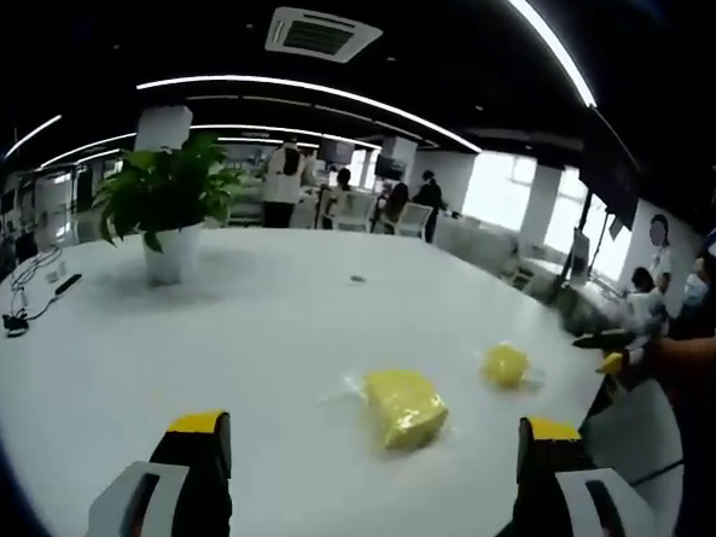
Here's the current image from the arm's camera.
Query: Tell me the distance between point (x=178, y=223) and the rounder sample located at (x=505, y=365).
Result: 666 millimetres
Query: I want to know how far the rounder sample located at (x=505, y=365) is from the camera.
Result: 336 millimetres
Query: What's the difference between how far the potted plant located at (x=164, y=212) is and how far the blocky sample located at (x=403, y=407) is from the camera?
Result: 158 millimetres
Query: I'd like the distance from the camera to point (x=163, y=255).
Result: 428 millimetres
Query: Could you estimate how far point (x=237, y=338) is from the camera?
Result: 352 millimetres
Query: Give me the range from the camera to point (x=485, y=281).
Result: 904 millimetres
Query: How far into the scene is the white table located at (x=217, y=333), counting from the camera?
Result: 350 millimetres
